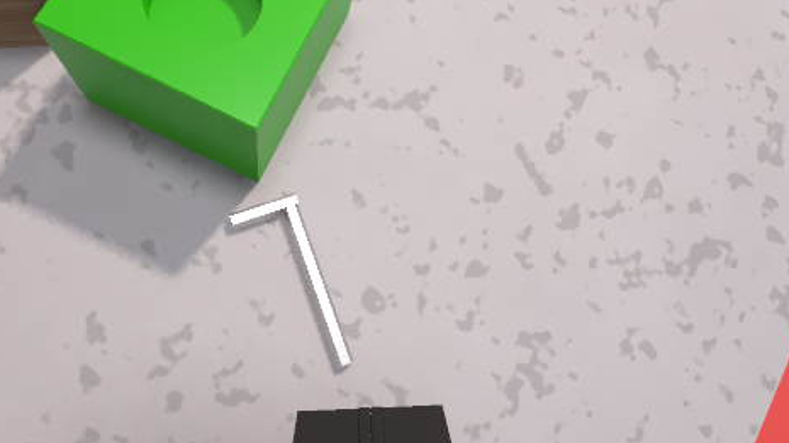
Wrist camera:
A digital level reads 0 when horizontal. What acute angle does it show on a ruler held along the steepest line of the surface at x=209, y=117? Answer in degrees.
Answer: 90°
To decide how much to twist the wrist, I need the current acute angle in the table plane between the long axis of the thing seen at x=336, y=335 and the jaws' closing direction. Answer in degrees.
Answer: 72°
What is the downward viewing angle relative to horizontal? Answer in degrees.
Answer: 74°
